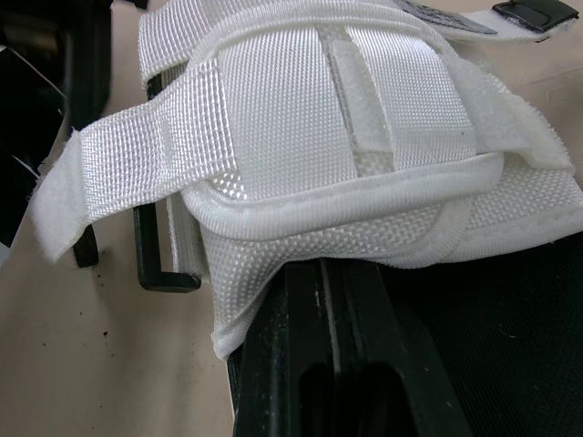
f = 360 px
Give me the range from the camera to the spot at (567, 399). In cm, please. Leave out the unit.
7.7
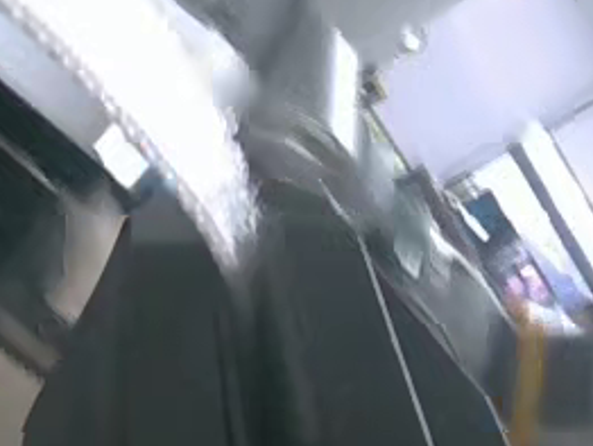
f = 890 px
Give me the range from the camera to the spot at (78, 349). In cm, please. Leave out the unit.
6.6
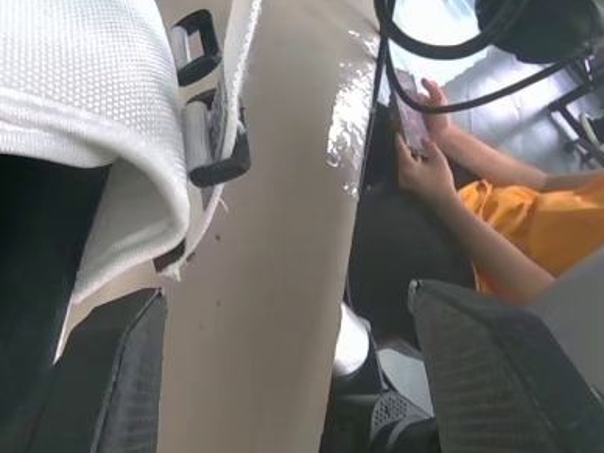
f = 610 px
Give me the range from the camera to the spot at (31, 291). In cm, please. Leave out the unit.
14.1
